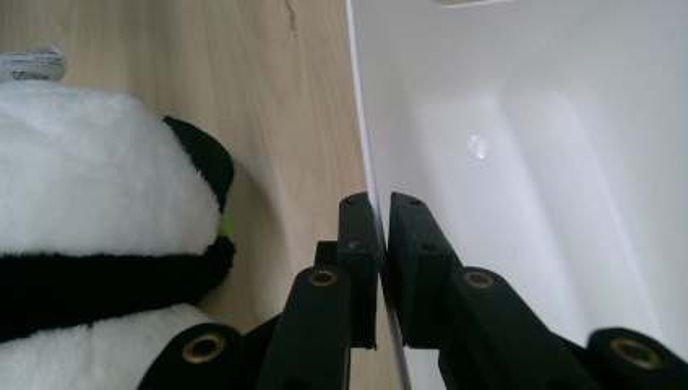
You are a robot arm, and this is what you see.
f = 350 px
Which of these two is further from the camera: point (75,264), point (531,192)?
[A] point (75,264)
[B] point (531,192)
[B] point (531,192)
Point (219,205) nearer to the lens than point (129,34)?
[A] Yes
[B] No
[A] Yes
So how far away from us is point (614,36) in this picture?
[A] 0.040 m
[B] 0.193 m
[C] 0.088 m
[B] 0.193 m
